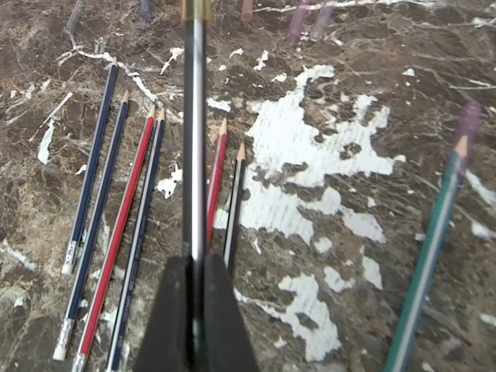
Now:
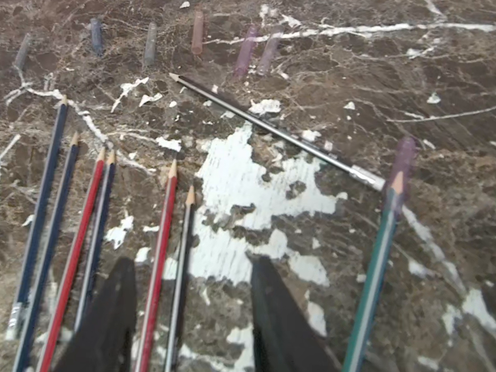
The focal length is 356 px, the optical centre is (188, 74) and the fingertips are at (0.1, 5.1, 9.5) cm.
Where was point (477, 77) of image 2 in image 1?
out of view
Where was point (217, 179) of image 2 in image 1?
[268, 139]
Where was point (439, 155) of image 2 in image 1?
out of view
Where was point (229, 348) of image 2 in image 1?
[280, 295]
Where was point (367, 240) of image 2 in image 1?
[426, 201]
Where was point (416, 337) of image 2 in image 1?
[479, 296]
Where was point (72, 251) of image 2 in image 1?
[124, 199]
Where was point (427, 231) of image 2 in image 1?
[493, 195]
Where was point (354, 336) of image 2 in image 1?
[412, 291]
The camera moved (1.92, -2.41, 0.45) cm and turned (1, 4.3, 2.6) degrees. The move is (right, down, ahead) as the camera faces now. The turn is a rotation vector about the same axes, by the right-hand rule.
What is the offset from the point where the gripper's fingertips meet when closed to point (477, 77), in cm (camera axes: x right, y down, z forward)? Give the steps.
In image 1: out of view, so can't triangulate
Depth ≈ 24.0 cm
Right of the camera = (x - centre x) * depth / focal length = (477 - 188) * 24.0 / 356 = 19.5 cm
Down from the camera = (y - centre y) * depth / focal length = (77 - 74) * 24.0 / 356 = 0.2 cm
From the fingertips = (right, down, depth) - fingertips = (19.5, 0.2, 24.0) - (0.1, 5.1, 9.5) = (19.4, -4.9, 14.5) cm
Would the fingertips close on that exact spot? no
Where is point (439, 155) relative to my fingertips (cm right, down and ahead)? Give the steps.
In image 1: out of view, so can't triangulate
Depth ≈ 21.9 cm
Right of the camera ≈ 15.4 cm
Down from the camera ≈ 4.6 cm
From the fingertips = (right, down, depth) - fingertips = (15.4, 4.6, 21.9) - (0.1, 5.1, 9.5) = (15.3, -0.5, 12.4) cm
Would the fingertips close on that exact spot? no
